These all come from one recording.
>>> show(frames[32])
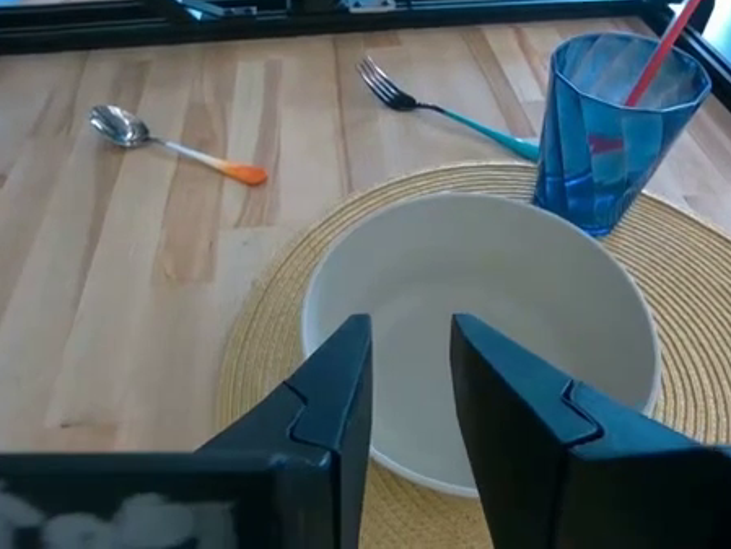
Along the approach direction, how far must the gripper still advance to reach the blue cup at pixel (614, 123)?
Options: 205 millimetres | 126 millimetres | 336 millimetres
205 millimetres
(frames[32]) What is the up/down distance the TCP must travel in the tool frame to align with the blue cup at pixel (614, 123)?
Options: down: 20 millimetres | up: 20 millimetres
up: 20 millimetres
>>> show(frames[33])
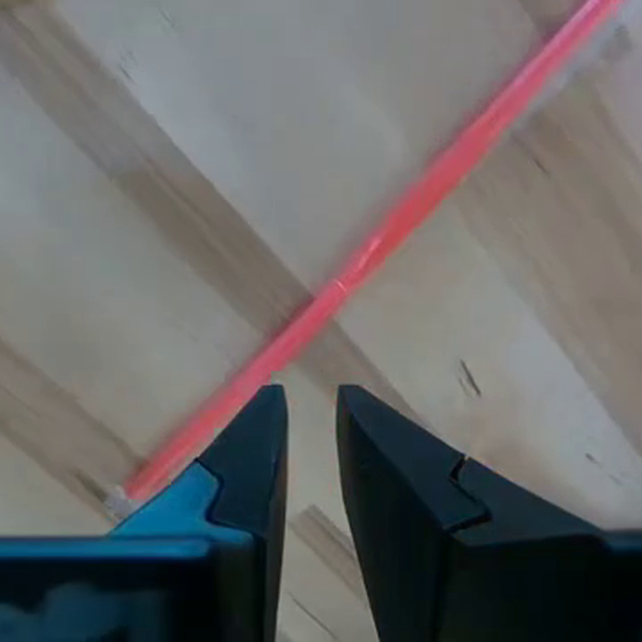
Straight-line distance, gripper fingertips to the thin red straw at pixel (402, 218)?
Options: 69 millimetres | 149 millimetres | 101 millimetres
69 millimetres
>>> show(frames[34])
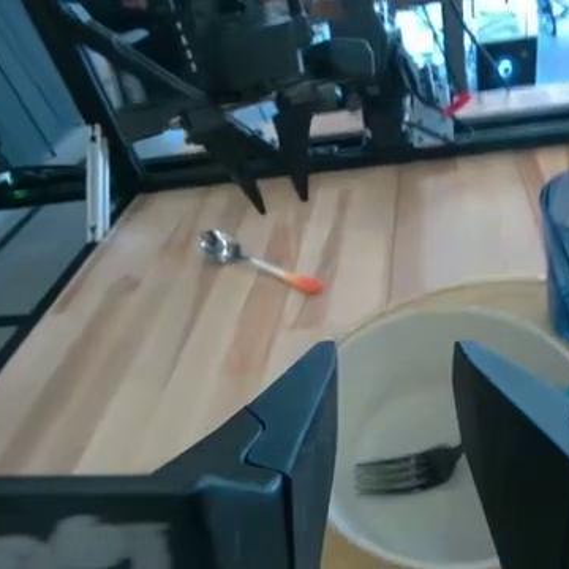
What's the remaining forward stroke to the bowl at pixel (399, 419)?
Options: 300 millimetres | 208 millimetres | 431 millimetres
208 millimetres
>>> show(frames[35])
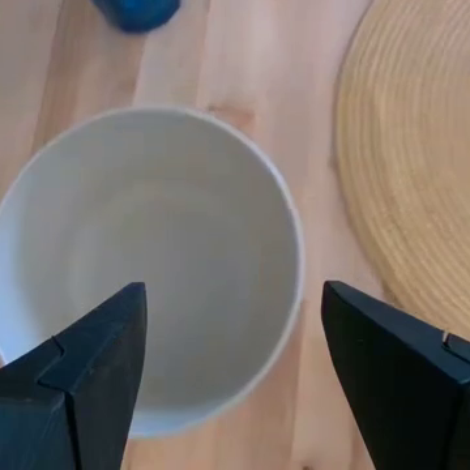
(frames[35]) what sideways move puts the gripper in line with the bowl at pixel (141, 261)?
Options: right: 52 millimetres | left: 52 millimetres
left: 52 millimetres
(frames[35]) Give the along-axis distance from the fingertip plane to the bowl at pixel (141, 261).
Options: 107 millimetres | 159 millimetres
159 millimetres
